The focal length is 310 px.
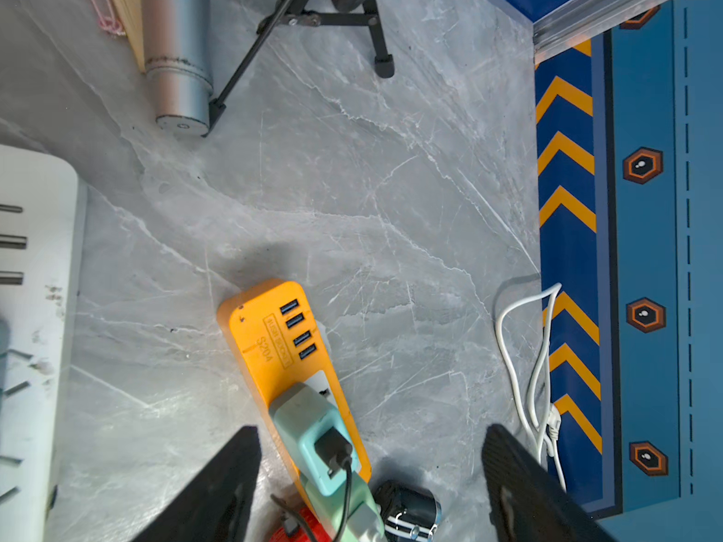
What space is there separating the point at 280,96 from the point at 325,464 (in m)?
0.223

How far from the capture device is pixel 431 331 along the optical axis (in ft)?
1.054

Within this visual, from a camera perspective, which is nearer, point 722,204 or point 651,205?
point 722,204

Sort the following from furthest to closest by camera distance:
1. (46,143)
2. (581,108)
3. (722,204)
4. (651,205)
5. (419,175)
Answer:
(581,108)
(651,205)
(722,204)
(419,175)
(46,143)

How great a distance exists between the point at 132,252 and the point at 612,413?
63.8cm

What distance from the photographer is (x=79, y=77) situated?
0.539ft

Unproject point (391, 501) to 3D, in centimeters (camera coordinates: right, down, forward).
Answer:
(2.6, 18.2, 26.4)

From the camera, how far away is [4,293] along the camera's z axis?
5.27 inches

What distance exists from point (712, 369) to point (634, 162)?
0.274 metres

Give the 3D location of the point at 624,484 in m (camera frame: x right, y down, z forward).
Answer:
(0.409, 0.309, 0.469)

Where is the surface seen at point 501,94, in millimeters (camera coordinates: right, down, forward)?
(183, -216, 394)

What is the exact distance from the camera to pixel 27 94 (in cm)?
15.4

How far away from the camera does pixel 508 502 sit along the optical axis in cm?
8.6

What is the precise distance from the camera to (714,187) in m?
0.365

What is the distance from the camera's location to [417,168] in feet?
1.005

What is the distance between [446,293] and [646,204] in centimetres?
33.7

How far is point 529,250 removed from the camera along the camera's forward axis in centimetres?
44.1

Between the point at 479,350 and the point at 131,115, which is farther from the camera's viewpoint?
the point at 479,350

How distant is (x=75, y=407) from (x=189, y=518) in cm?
15.5

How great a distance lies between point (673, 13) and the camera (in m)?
0.378

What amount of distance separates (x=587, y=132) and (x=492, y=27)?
0.224 meters

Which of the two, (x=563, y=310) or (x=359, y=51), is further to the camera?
(x=563, y=310)

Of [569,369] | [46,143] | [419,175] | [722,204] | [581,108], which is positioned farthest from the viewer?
[569,369]
